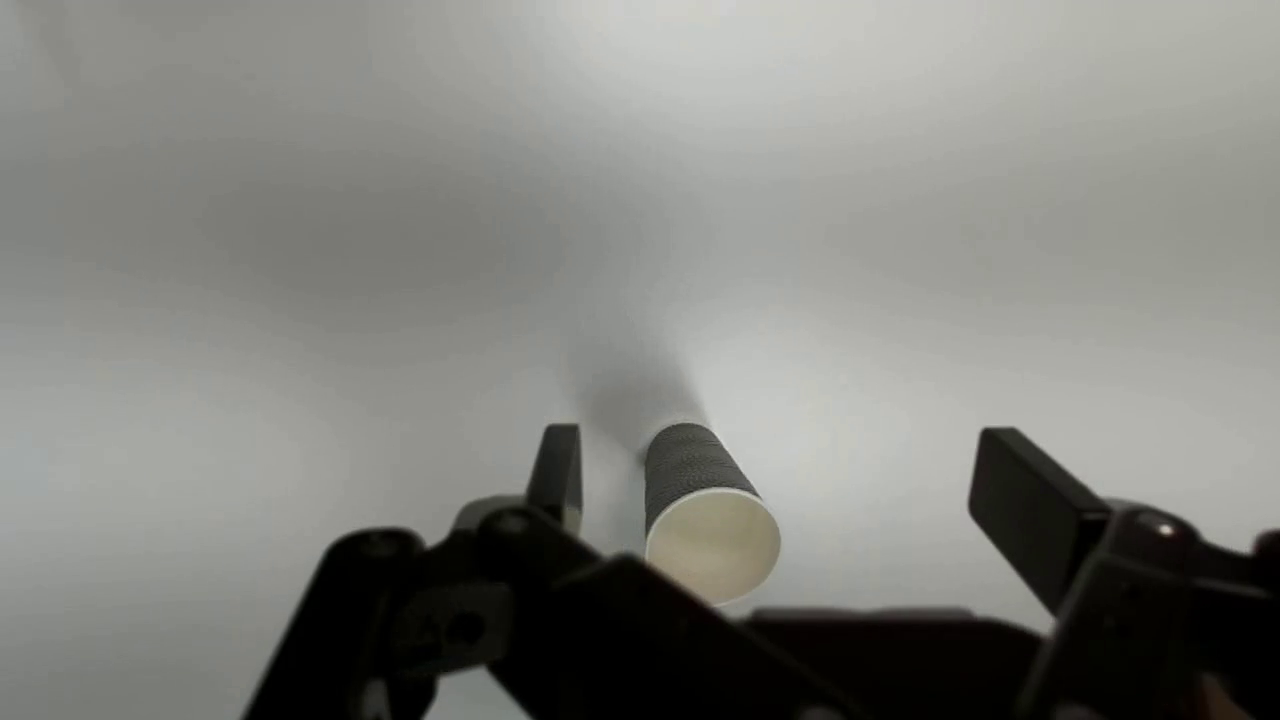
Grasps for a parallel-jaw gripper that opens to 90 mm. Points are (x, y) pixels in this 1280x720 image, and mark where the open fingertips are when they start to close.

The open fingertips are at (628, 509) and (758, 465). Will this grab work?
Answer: Yes

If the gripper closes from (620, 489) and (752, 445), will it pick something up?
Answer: No

